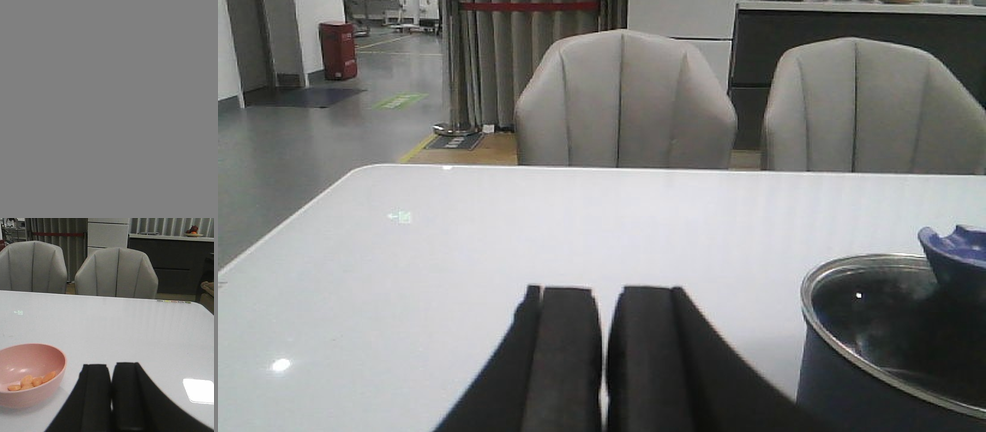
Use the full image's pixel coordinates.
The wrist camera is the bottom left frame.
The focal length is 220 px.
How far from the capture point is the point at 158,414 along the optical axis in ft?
0.241

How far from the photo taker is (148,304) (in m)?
0.843

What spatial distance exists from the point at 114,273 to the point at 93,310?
59.5 centimetres

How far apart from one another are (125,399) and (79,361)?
0.397 metres

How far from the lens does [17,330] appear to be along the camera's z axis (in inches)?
23.19

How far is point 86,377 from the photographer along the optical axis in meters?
0.098

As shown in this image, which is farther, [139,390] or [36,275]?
[36,275]

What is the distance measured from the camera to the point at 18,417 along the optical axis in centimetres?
33.0

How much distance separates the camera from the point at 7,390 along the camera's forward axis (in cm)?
36.0

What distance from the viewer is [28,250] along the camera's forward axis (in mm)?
1327

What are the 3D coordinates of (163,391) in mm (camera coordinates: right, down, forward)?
(102, 119, 400)

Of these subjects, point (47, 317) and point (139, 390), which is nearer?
point (139, 390)

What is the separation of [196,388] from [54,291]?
3.451 feet

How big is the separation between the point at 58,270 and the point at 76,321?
680 millimetres

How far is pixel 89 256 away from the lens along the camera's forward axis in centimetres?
126.0

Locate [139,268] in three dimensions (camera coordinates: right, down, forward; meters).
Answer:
(0.185, -0.322, 1.237)

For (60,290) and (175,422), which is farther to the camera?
(60,290)
